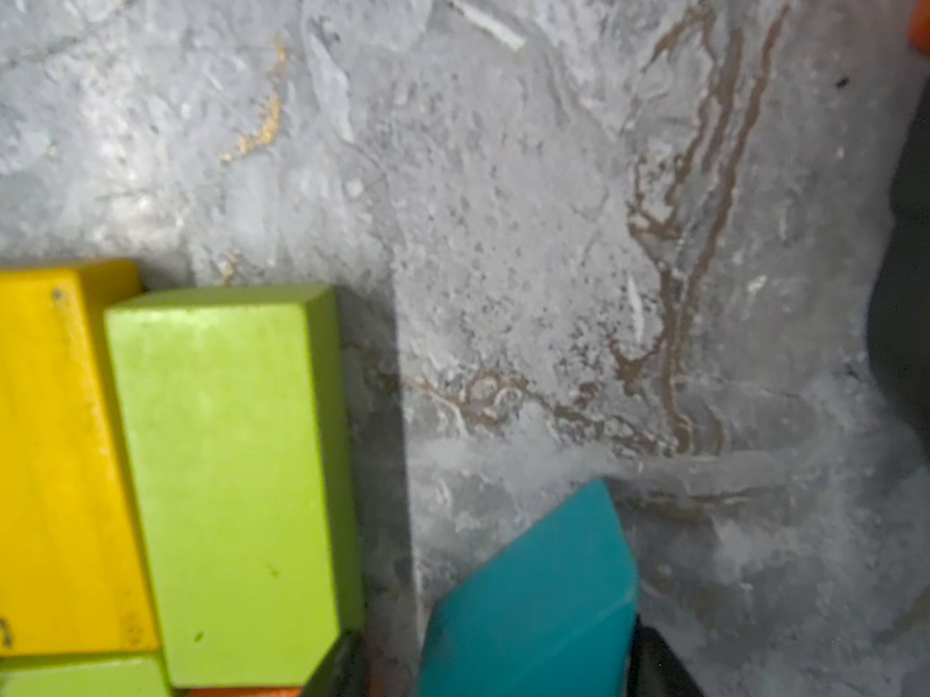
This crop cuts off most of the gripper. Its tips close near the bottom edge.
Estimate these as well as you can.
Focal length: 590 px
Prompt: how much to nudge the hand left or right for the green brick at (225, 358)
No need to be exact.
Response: From here, 4 centimetres left.

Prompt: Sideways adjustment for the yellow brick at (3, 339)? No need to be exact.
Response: My estimate is 7 centimetres left.

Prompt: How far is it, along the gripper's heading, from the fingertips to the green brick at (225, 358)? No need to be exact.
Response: Looks like 1 centimetre.

